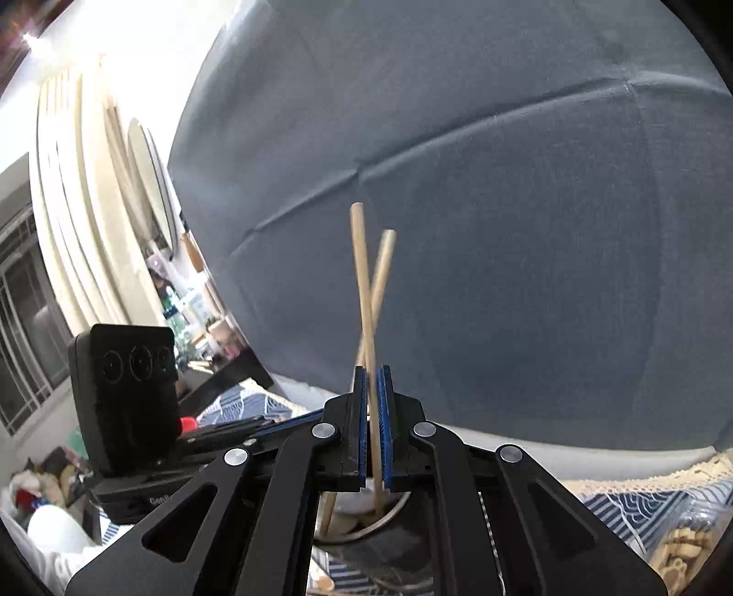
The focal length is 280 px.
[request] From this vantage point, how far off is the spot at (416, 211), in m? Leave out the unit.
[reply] 0.198
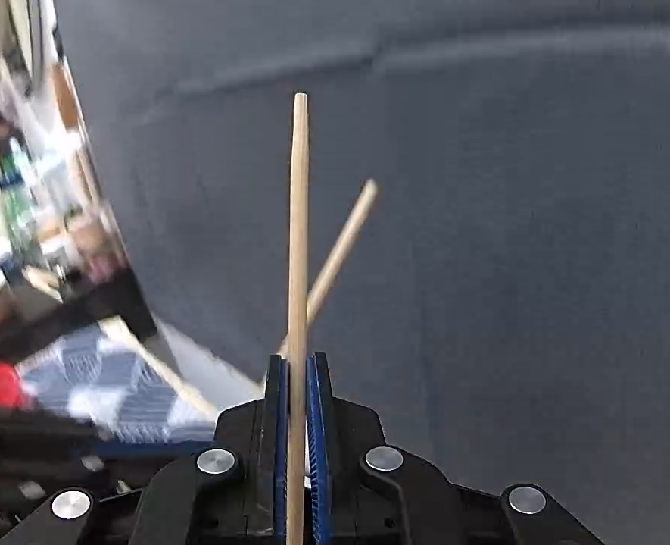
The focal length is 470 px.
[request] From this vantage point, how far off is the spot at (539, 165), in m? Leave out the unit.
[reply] 0.159
